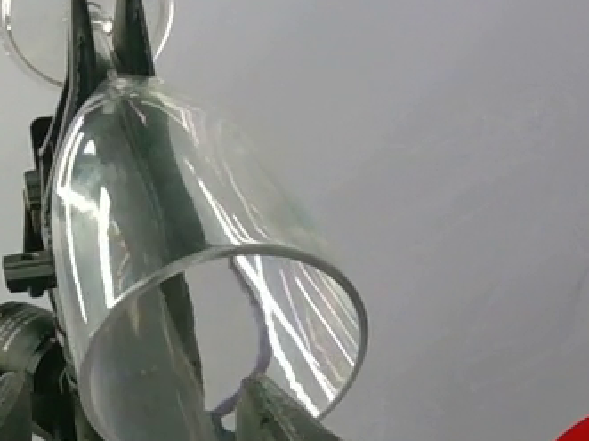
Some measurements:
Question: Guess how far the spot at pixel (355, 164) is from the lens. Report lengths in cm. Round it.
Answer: It's 87 centimetres away.

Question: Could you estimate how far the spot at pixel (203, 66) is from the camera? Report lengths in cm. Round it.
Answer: Depth: 86 centimetres.

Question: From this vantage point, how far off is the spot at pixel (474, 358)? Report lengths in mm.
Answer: 874 millimetres from the camera.

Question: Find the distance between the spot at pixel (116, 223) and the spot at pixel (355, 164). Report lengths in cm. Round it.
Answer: My estimate is 72 centimetres.

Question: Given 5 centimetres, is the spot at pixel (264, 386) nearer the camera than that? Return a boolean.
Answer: false

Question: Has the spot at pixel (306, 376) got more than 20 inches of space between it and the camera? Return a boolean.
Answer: false

